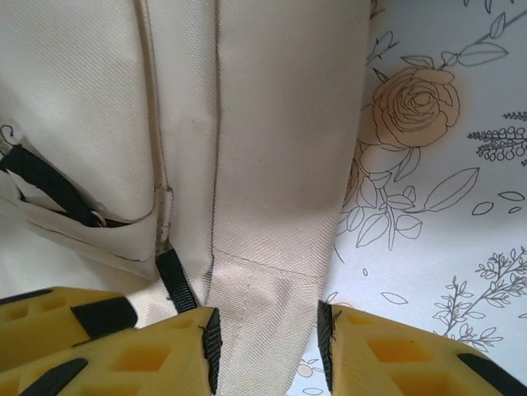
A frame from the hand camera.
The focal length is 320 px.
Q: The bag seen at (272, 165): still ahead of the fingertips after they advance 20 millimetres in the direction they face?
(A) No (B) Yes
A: B
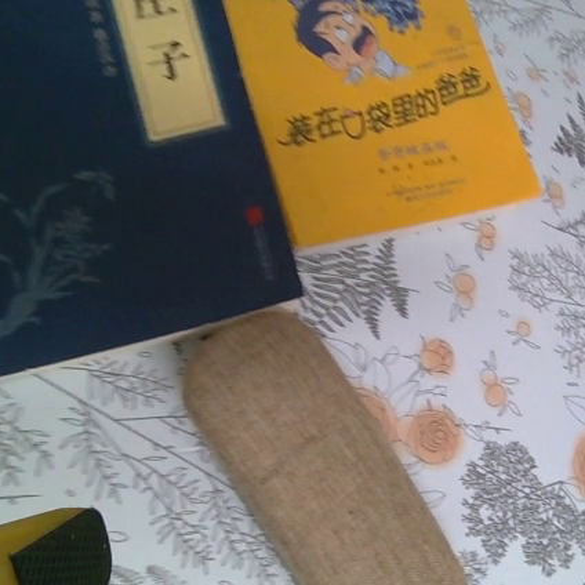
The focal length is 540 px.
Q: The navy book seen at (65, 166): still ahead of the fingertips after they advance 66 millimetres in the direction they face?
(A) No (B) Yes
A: B
